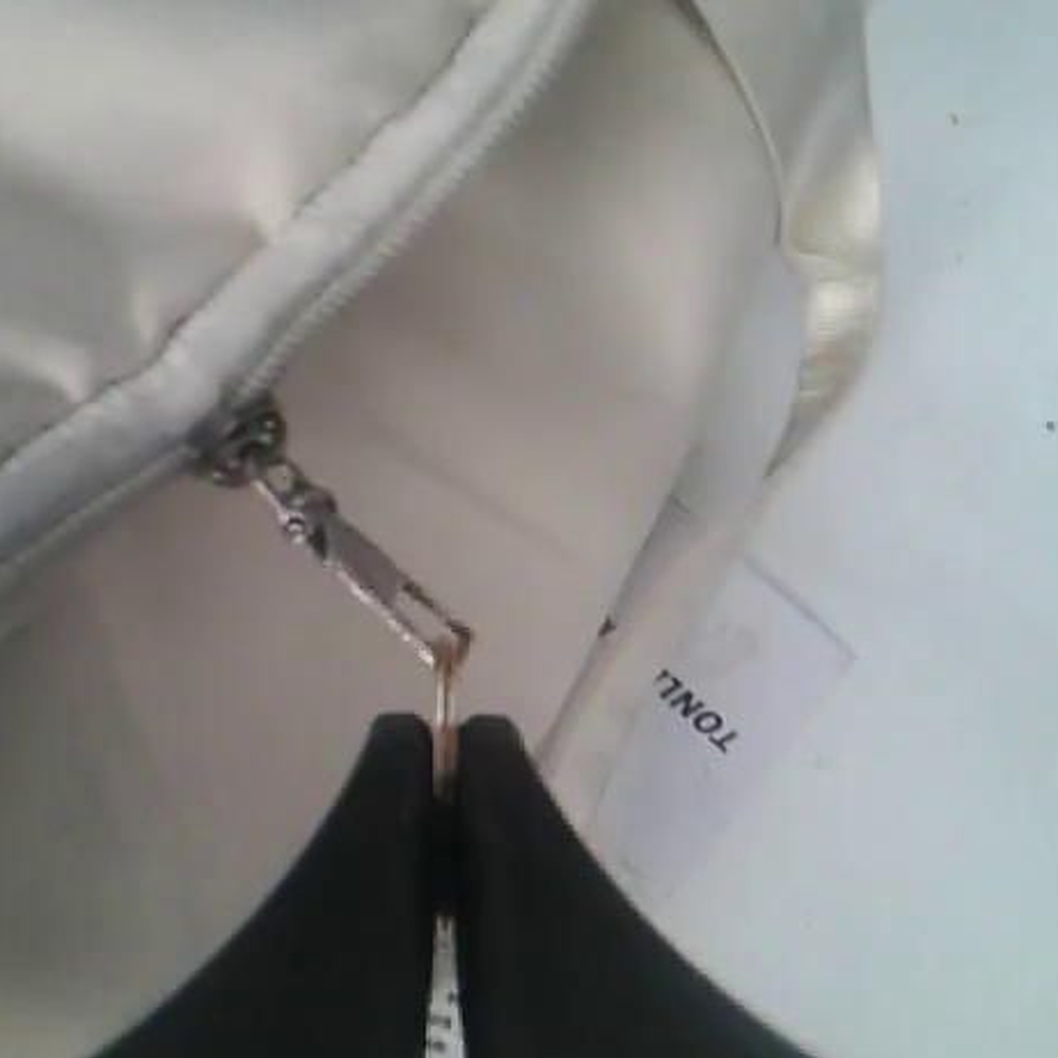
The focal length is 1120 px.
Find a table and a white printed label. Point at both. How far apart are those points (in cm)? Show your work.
Table: pixel (1027, 456), depth ≈ 26.3 cm
White printed label: pixel (720, 711), depth ≈ 23.6 cm
Gap across the image ≈ 9.4 cm
Depth gap = 26.3 - 23.6 = 2.7 cm
Straight-line distance = √(gap across the image² + depth gap²) = √(9.4² + 2.7²) = 9.8 cm
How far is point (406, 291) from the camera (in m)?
0.251
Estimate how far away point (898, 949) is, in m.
0.227
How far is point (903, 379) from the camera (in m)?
0.266
